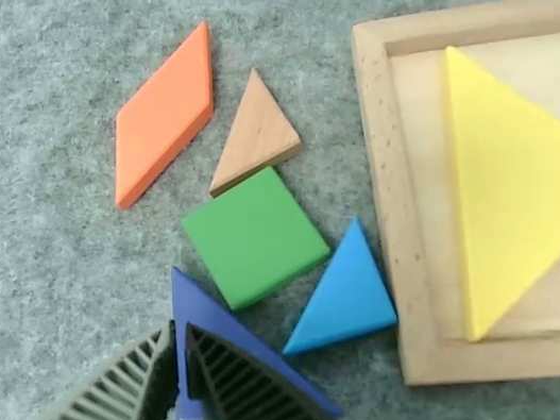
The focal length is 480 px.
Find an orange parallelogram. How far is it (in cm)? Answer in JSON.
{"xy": [163, 112], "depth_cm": 17.2}
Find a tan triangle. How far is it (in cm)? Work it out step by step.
Pixel: (255, 134)
Edge pixels: (230, 131), (295, 155)
Size in the image = sqrt((295 - 230)^2 + (155 - 131)^2) = 69 px
Real size: about 2.3 cm
Depth = focal length * real size / size in the image = 480 * 2.3 / 69 = 16.0 cm
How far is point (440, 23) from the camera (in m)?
0.153
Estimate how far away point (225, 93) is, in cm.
17.5
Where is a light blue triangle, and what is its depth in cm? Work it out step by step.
Pixel: (345, 292)
Edge pixels: (318, 285), (393, 324)
Size in the image = sqrt((393 - 318)^2 + (324 - 285)^2) = 85 px
Real size: about 2.3 cm
Depth = focal length * real size / size in the image = 480 * 2.3 / 85 = 13.0 cm
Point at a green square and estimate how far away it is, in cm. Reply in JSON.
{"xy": [255, 235], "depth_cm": 14.8}
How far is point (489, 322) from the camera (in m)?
0.132
